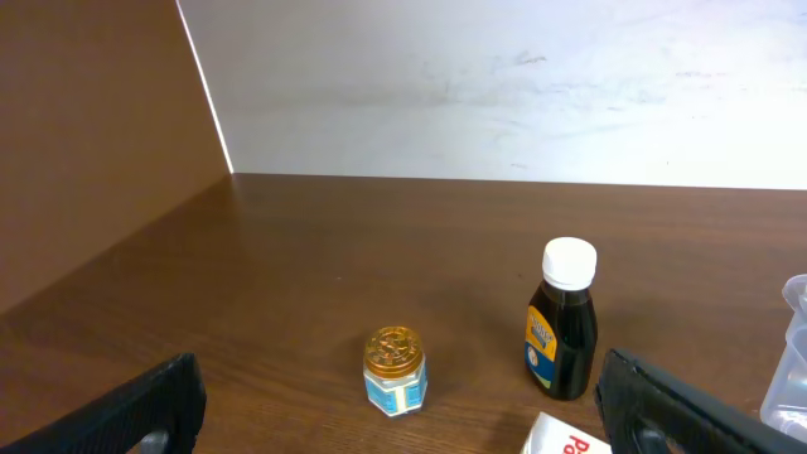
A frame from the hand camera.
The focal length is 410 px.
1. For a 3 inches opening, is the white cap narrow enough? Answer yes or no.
Yes
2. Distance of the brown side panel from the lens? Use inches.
The distance from the camera to the brown side panel is 20.6 inches.
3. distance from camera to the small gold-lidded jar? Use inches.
The small gold-lidded jar is at a depth of 10.2 inches.
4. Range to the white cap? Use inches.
The white cap sits 9.6 inches from the camera.
